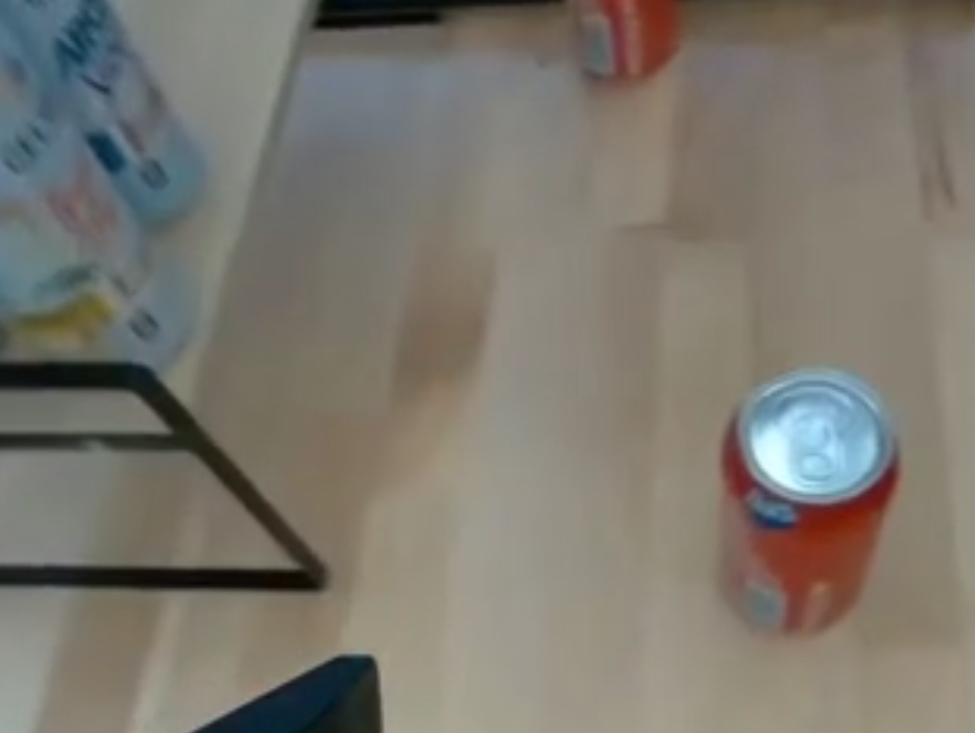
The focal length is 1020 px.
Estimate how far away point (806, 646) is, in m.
0.452
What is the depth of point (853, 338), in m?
0.520
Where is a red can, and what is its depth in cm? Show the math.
Location: (809, 445)
Endpoints: (728, 500), (891, 500)
Size in the image = 891 - 728 = 163 px
Actual size: about 5.7 cm
Depth = focal length * actual size / size in the image = 1020 * 5.7 / 163 = 35.7 cm
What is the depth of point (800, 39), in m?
0.619
